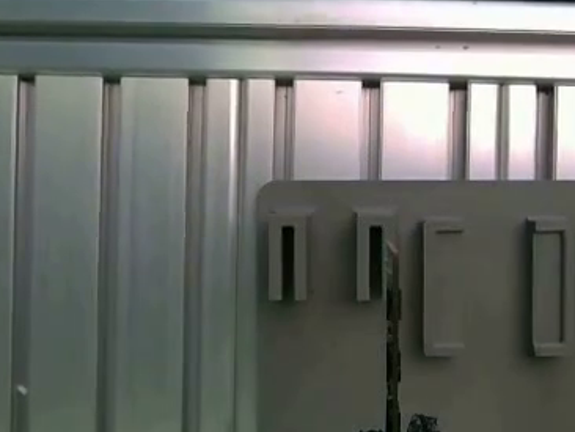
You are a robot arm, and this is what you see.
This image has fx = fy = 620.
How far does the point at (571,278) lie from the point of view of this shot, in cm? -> roughly 25.5 cm
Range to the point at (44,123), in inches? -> roughly 11.6 in
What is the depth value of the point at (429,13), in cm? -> roughly 27.4 cm
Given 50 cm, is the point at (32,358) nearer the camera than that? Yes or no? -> yes
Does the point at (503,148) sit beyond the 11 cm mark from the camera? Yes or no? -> yes
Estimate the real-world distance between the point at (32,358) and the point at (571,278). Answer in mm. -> roughly 244 mm
